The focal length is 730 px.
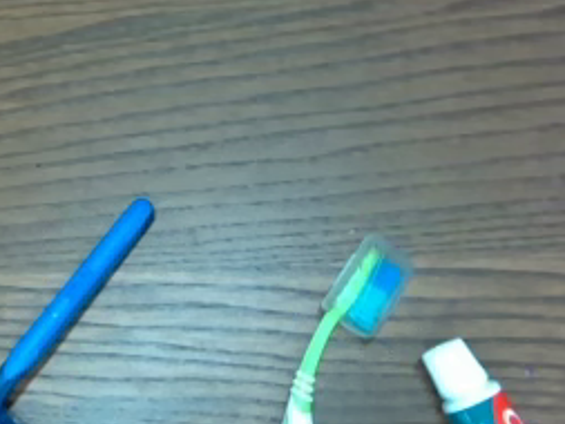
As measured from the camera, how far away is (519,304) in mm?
311

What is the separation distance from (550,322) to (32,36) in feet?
0.820

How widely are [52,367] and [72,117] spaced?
11.1cm

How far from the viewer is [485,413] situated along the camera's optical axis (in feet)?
0.910

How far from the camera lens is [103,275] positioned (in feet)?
0.942

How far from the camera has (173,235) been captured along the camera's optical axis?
0.998ft

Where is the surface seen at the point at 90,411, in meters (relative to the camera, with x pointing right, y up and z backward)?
(-0.076, -0.080, -0.280)

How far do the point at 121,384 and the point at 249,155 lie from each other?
0.111 meters

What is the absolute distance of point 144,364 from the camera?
0.942ft

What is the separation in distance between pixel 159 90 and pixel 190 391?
5.21 inches

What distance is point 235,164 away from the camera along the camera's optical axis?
12.43 inches

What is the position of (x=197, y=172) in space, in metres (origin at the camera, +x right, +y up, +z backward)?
(-0.037, 0.017, -0.313)

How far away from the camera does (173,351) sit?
0.952 ft

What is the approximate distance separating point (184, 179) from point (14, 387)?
11.3 centimetres

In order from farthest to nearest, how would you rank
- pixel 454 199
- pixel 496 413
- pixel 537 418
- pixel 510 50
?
pixel 510 50 > pixel 454 199 > pixel 537 418 > pixel 496 413

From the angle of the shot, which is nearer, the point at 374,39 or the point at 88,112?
the point at 88,112

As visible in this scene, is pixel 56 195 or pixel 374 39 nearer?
pixel 56 195

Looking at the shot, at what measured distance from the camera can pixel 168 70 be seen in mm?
326

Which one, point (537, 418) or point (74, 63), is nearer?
point (537, 418)

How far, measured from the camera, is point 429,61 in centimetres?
33.8

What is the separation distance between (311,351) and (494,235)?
0.089m

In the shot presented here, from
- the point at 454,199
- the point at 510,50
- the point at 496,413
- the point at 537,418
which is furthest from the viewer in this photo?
the point at 510,50

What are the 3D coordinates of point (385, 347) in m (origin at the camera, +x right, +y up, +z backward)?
(0.038, -0.053, -0.300)
